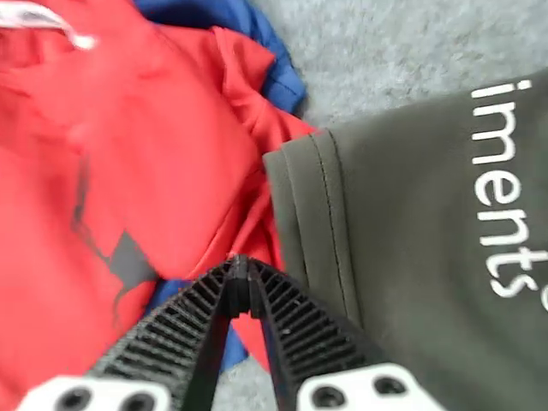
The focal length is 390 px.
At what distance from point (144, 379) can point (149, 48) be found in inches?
4.20

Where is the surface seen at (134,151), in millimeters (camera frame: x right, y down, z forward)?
(-47, -18, 141)

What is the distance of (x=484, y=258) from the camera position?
13.9 centimetres

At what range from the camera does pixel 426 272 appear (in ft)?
0.474

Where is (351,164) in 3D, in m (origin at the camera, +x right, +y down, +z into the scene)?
(0.032, -0.014, 0.143)

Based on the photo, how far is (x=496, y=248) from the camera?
5.44 inches

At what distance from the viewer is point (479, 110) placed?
0.454 feet

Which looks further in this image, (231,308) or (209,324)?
(231,308)

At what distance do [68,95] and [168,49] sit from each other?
1.90 inches

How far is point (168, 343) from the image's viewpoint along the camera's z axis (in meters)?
0.087

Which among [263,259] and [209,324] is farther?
[263,259]

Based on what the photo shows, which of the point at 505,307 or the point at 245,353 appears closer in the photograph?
the point at 505,307

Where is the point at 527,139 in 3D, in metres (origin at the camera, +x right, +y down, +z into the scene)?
(0.091, -0.021, 0.135)

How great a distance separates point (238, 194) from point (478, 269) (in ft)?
0.294

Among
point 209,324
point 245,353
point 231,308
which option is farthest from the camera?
point 245,353

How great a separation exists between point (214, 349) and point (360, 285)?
0.236 feet

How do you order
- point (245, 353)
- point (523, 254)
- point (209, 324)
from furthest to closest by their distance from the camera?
point (245, 353)
point (523, 254)
point (209, 324)

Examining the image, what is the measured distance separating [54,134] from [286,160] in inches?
3.95

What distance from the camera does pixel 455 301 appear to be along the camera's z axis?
14.2 cm

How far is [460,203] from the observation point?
0.463ft

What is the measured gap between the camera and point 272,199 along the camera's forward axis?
0.139 meters

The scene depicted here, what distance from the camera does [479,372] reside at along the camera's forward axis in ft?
0.462
